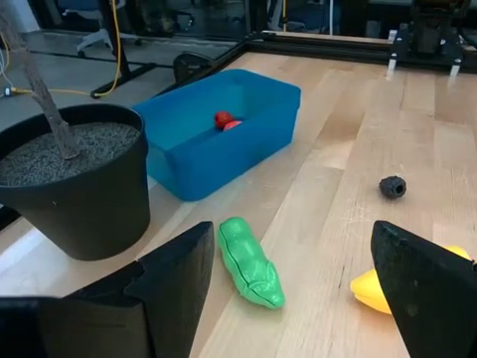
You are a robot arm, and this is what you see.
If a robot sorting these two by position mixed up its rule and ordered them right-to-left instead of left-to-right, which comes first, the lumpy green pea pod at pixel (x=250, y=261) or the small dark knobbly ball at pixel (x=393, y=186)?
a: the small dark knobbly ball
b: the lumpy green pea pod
a

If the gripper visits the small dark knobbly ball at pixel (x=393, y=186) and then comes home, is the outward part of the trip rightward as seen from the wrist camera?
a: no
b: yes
b

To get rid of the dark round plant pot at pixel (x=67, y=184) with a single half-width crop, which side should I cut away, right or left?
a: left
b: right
a

